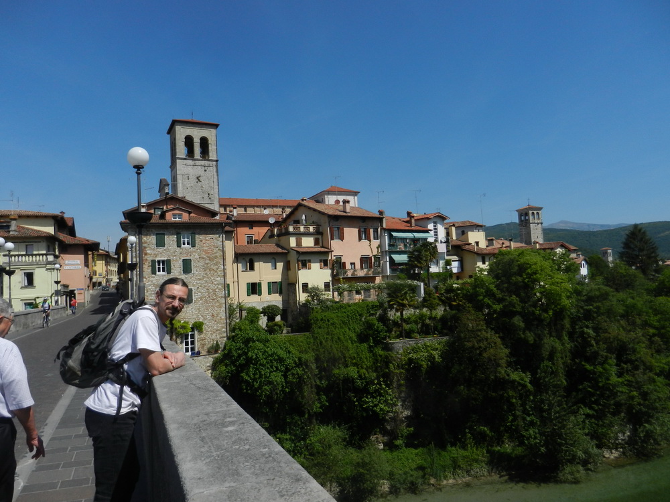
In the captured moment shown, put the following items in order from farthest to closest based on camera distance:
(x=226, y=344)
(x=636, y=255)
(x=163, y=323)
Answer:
(x=636, y=255), (x=226, y=344), (x=163, y=323)

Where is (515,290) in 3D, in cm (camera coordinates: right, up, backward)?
(1392, -307, -3422)

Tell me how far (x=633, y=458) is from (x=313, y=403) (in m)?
21.8

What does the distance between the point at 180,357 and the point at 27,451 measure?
337 cm

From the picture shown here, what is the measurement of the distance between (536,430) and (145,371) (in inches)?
1230

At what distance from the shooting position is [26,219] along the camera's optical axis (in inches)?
1799

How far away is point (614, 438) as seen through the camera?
100ft

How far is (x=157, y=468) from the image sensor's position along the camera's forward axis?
3369mm

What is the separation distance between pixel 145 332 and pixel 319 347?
95.4 ft

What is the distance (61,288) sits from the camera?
145ft

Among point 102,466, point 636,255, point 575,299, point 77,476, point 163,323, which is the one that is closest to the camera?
point 102,466

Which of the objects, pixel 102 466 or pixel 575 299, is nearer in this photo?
pixel 102 466

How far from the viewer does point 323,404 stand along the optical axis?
29766 mm

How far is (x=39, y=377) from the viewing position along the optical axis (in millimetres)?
10648

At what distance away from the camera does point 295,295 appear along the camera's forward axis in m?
39.6

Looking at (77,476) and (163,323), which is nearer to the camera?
(163,323)

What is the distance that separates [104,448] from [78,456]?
10.0ft

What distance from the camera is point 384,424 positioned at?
3042 cm

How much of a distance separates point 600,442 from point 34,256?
46.3 metres

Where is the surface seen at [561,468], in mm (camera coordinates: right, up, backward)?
(13871, -13297, -27141)

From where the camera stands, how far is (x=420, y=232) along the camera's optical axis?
163 ft

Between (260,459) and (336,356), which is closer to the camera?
(260,459)

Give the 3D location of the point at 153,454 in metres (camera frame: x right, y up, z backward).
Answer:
(-1.52, -1.71, -3.71)
